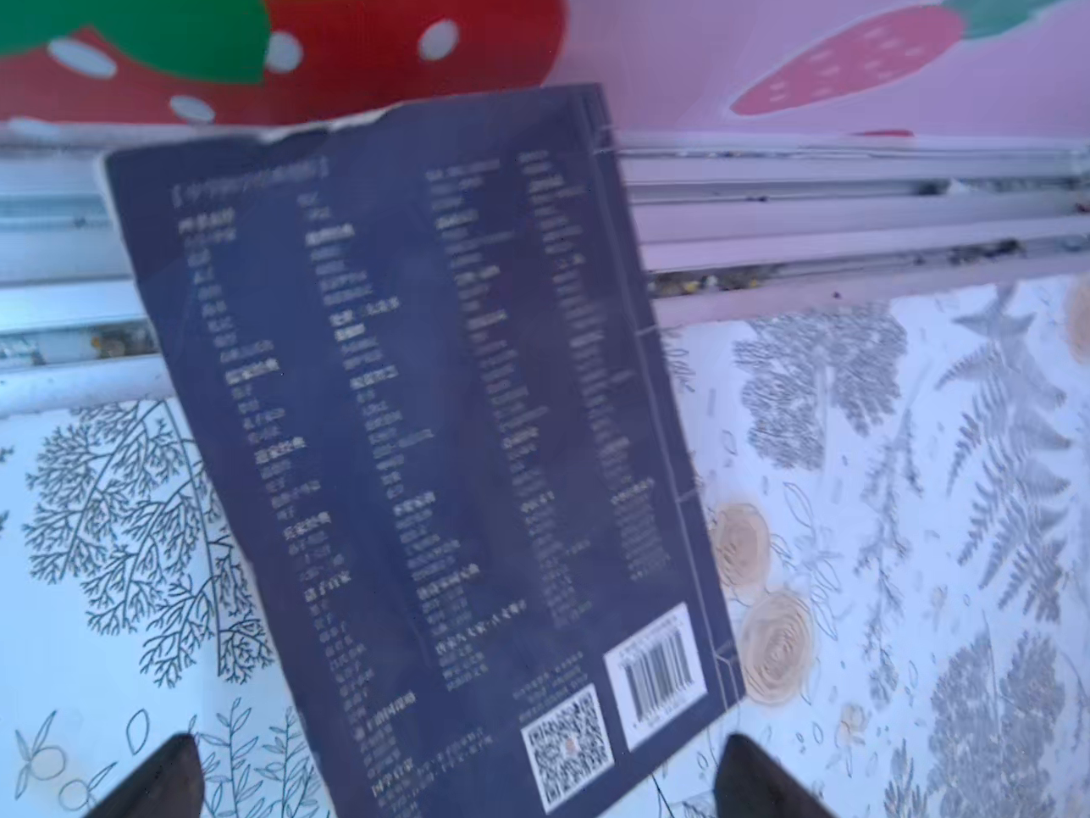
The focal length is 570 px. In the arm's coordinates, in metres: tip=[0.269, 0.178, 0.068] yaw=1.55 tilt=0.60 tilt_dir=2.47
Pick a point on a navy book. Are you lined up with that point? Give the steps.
Navy book: pixel (392, 275)
Where the gripper would land if it went straight down: (387, 674)
Gap right in the picture ≈ 0.000 m
Gap up in the picture ≈ 0.086 m
Picture right, in the arm's axes = (cos(yaw), sin(yaw)) = (cos(1.55), sin(1.55)) = (0.021, 1.000)
Picture up, in the arm's axes = (-sin(yaw), cos(yaw)) = (-1.000, 0.021)
Move = gap right × picture right + gap up × picture up = 0.000 × (0.021, 1.000) + 0.086 × (-1.000, 0.021) = (-0.086, 0.002) m
New position = tip + move = (0.269, 0.178) + (-0.086, 0.002) = (0.183, 0.180) m
Length of the move = √((-0.086)² + 0.002²) = 0.086 m
Lined up (within 0.02 m)? 0.086 ≥ 0.02, so no
